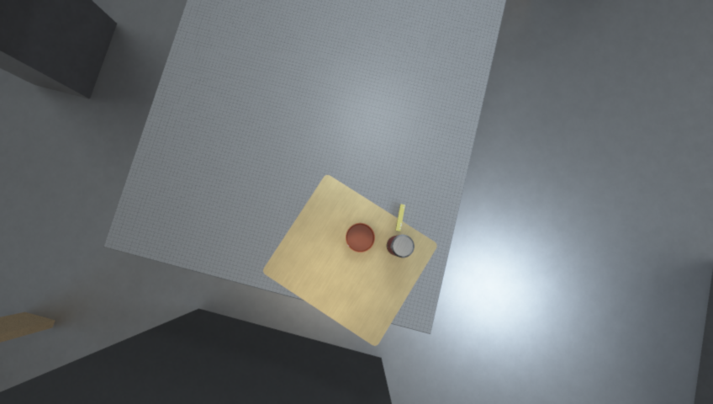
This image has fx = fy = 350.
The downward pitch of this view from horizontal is 83 degrees.
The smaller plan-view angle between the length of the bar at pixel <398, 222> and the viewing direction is 10 degrees.
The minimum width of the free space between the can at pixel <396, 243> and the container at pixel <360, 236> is 1.3 in.
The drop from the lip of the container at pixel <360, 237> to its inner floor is 1.4 in.
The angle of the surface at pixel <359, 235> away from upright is 90 degrees.
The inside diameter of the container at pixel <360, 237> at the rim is 2.8 in.
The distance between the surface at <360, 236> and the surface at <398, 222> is 4.2 in.
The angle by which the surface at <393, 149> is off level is 0 degrees.
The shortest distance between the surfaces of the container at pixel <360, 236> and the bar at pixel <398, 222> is 2.3 in.
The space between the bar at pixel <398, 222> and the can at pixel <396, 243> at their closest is 0.5 in.
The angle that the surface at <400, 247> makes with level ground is 0 degrees.
